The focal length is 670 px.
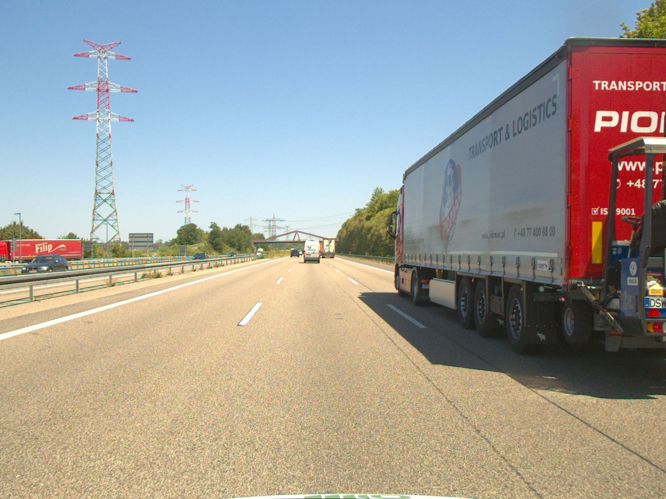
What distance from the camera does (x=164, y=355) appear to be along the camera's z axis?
976 centimetres

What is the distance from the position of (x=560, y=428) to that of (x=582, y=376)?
87.1 inches

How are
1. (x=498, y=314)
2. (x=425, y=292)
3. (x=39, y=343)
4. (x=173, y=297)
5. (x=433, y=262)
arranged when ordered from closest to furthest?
1. (x=39, y=343)
2. (x=498, y=314)
3. (x=433, y=262)
4. (x=425, y=292)
5. (x=173, y=297)

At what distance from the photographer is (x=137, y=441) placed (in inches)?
217

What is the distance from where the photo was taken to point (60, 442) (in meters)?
5.32

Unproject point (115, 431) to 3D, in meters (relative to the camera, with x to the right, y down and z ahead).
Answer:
(-1.86, 1.48, 5.72)

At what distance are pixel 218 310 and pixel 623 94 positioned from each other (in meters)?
12.0

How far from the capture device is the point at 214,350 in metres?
10.3

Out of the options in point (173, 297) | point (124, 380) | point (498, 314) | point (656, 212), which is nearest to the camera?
point (656, 212)

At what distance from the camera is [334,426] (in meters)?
5.94

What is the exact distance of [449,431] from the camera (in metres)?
5.92

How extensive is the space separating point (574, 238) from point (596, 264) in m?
0.68

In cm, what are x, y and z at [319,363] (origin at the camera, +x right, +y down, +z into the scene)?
(-18, 149, 923)

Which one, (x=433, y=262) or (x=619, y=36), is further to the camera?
(x=433, y=262)

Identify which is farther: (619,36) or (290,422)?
(619,36)

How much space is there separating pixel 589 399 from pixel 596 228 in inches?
70.2

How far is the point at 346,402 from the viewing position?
6930mm

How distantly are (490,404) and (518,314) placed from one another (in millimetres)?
3954

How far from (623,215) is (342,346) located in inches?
199

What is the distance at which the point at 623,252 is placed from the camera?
23.9 ft

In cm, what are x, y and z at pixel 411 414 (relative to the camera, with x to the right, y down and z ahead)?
(75, 151, 645)

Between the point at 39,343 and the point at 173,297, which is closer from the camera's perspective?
the point at 39,343

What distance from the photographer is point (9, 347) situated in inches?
405
